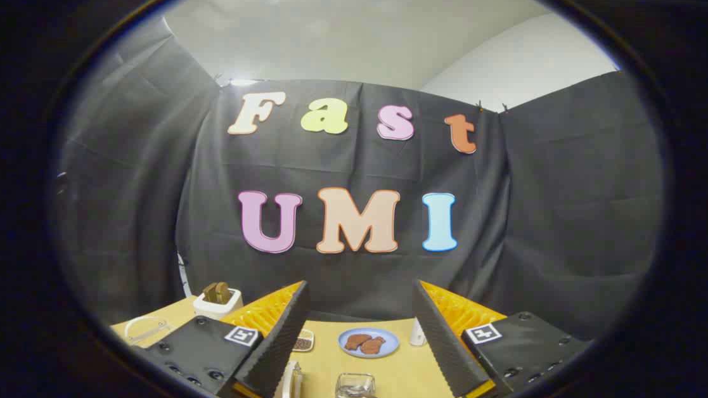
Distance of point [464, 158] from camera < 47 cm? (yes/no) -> no
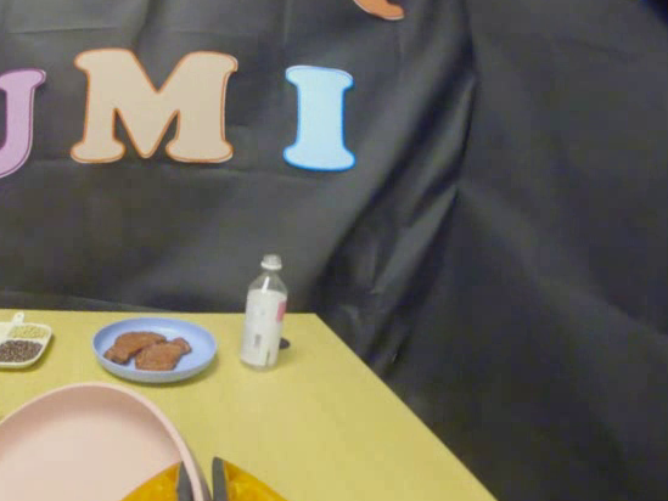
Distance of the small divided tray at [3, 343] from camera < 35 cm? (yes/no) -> no
